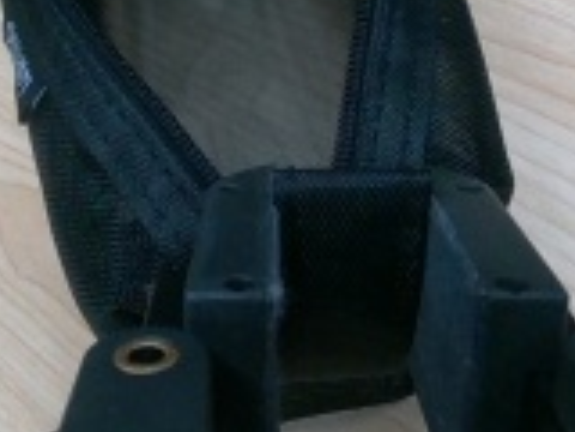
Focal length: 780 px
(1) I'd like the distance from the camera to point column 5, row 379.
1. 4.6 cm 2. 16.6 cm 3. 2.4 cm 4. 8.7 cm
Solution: 2
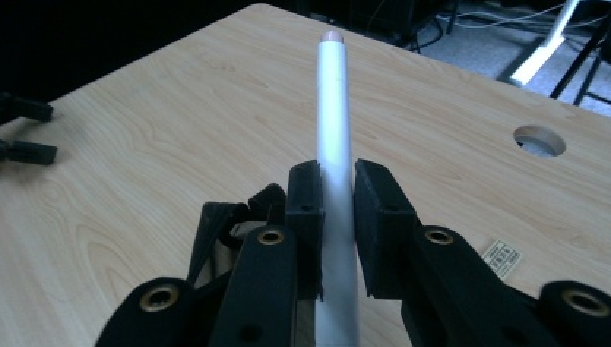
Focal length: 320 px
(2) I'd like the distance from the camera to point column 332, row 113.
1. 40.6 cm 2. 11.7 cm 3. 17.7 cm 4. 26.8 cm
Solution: 2
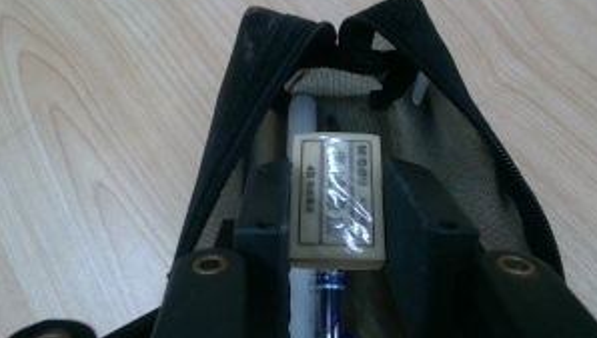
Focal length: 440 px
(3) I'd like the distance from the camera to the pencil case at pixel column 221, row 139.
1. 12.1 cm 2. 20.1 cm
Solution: 1
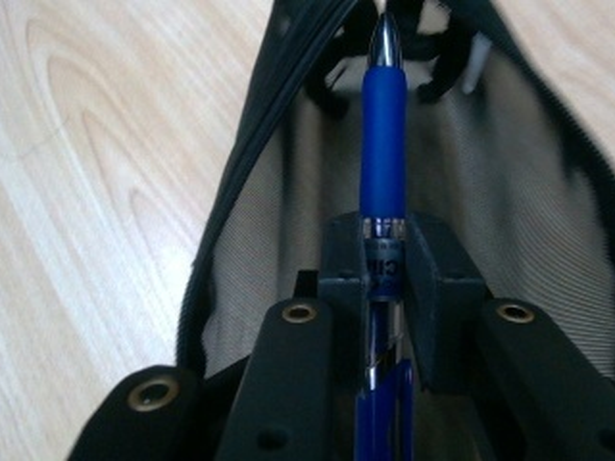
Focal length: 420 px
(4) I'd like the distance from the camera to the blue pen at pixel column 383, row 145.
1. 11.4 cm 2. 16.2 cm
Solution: 1
